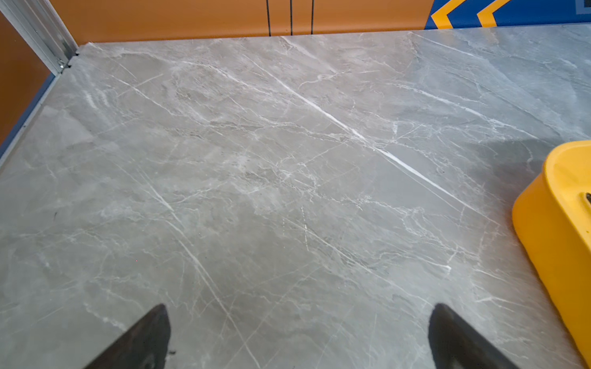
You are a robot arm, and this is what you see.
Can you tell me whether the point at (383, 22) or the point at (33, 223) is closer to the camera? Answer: the point at (33, 223)
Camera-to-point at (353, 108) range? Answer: approx. 0.332 m
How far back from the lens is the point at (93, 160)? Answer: approx. 0.297 m
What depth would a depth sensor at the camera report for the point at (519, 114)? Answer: approx. 0.322 m
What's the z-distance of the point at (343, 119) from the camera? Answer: approx. 0.323 m
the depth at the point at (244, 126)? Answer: approx. 0.319 m
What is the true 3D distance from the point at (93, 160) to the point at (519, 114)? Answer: approx. 0.503 m
